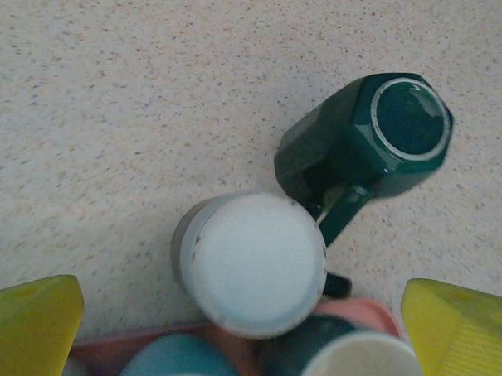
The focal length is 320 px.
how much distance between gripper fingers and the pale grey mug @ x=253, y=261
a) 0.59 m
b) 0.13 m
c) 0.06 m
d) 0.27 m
c) 0.06 m
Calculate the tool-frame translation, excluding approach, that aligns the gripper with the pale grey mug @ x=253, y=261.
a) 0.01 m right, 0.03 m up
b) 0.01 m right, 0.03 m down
b) 0.01 m right, 0.03 m down
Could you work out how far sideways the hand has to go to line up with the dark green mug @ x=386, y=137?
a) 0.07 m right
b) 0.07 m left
a) 0.07 m right
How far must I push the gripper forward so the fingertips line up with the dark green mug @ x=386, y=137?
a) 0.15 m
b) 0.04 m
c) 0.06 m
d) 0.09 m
d) 0.09 m
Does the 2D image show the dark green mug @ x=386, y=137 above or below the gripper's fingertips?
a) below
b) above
b) above
